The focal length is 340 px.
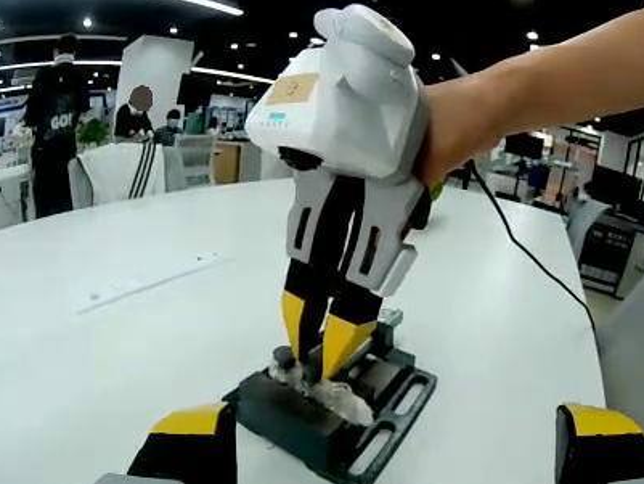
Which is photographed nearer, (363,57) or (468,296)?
(363,57)

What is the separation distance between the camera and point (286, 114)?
137mm

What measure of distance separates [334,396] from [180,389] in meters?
0.15

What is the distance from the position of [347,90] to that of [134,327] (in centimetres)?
35.2

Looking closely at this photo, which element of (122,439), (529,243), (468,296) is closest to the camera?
(122,439)

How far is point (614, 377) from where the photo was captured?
0.27 metres

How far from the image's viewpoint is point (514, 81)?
160 millimetres

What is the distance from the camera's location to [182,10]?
409.7 cm

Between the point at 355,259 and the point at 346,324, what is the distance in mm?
38

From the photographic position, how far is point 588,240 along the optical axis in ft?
7.34

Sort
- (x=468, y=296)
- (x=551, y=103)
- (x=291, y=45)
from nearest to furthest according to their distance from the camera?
1. (x=551, y=103)
2. (x=468, y=296)
3. (x=291, y=45)

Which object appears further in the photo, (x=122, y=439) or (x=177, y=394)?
(x=177, y=394)

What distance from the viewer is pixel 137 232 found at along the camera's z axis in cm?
66.6

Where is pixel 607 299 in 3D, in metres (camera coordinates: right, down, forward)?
(2.379, 0.464, 2.094)

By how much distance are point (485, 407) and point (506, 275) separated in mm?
396

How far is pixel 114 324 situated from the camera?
1.130ft

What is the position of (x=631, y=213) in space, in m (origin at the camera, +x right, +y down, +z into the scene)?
(2.833, -0.337, 2.187)

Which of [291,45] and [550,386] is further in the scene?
[291,45]

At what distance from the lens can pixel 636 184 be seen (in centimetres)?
225.6

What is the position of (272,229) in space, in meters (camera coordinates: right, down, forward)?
(-0.111, -0.029, 0.751)

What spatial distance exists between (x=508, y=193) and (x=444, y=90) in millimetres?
5293

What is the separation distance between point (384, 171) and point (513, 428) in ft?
0.80

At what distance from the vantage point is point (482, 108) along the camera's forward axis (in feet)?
0.54
